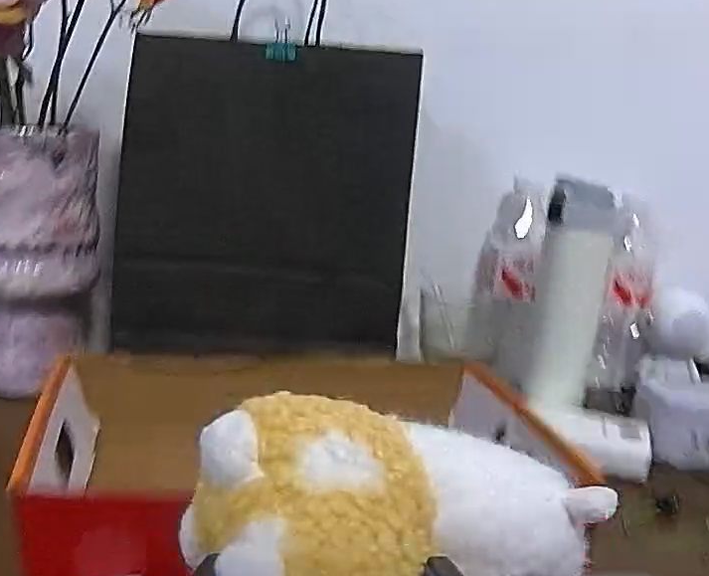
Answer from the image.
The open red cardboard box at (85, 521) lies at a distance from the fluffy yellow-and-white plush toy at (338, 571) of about 10.0 inches.
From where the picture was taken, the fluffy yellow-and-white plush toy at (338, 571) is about 5.0 inches away.
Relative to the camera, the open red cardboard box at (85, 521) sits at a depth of 13.3 inches.
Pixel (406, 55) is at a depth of 24.1 inches.
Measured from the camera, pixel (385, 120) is 24.6 inches away.
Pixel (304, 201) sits 24.9 inches from the camera.
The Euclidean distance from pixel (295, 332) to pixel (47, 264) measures 8.9 inches.
